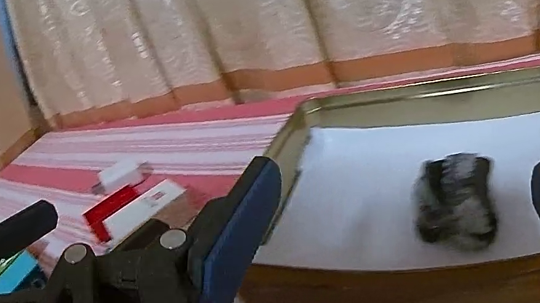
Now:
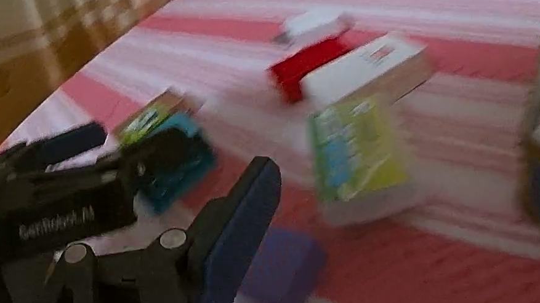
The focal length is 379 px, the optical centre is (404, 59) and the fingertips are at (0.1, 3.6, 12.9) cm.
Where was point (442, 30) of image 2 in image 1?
[218, 167]
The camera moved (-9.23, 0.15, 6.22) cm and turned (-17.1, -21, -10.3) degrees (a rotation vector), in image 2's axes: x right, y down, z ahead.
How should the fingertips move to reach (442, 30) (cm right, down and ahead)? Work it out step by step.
Match in image 1: (218, 167)
Lens distortion: too large to triangulate
Depth ≈ 32.7 cm
Right of the camera = (x − centre x) × depth / focal length = (442 − 404) × 32.7 / 379 = 3.3 cm
Down from the camera = (y − centre y) × depth / focal length = (30 − 59) × 32.7 / 379 = -2.5 cm
From the fingertips = (right, down, depth) − fingertips = (3.3, -2.5, 32.7) − (0.1, 3.6, 12.9) = (3.2, -6.1, 19.8) cm
Between the fingers? no
